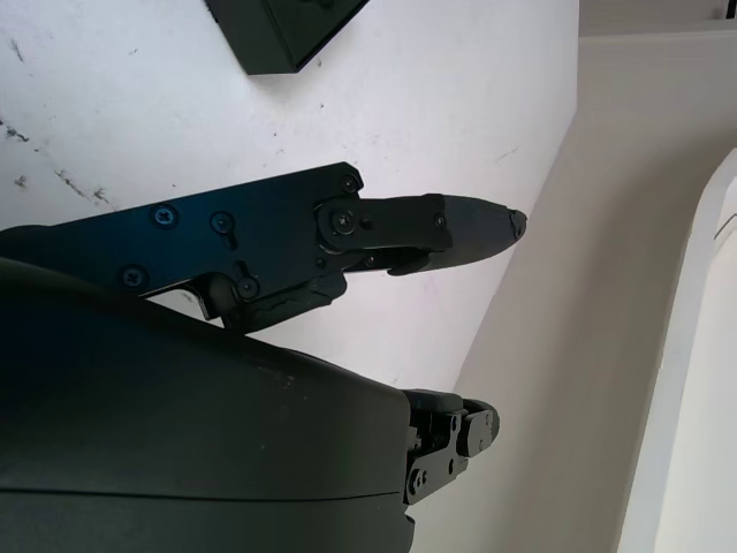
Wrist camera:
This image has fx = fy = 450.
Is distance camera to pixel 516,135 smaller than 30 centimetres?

no

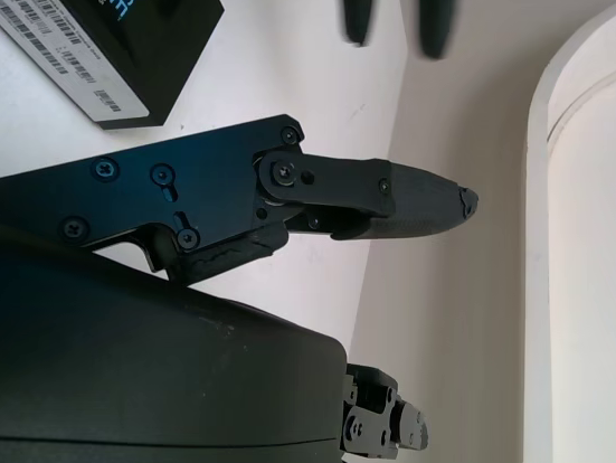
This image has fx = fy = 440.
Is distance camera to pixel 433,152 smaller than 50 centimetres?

no

